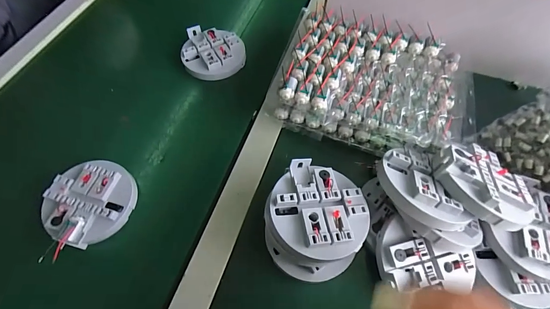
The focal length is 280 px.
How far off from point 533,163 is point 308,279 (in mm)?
302

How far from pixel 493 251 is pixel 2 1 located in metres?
0.94

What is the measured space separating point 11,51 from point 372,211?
0.61 meters

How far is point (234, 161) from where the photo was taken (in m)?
0.38

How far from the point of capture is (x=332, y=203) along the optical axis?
295mm

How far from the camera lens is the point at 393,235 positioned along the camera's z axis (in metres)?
0.30

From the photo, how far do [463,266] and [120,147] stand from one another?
55.2cm

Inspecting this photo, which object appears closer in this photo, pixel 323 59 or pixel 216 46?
pixel 323 59

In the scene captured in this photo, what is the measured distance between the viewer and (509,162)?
354mm

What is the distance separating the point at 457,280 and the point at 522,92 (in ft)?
1.11

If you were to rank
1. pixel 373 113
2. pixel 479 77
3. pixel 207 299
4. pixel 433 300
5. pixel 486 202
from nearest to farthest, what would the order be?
pixel 433 300, pixel 486 202, pixel 207 299, pixel 373 113, pixel 479 77

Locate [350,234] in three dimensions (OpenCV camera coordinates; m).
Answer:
(0.073, 0.078, 0.274)

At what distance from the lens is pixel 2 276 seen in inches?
21.56

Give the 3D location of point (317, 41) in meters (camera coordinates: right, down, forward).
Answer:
(0.061, -0.162, 0.406)

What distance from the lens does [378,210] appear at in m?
0.33

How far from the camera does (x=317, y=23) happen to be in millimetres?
424

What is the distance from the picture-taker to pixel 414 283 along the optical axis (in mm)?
288

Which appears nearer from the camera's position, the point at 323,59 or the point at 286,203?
the point at 286,203

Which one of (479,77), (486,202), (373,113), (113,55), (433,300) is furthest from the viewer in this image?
(113,55)

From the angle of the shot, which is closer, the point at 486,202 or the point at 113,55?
the point at 486,202

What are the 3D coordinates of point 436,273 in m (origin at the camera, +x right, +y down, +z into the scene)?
(0.165, 0.122, 0.289)

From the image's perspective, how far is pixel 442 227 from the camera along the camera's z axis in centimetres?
27.8

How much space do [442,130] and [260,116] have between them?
239 millimetres
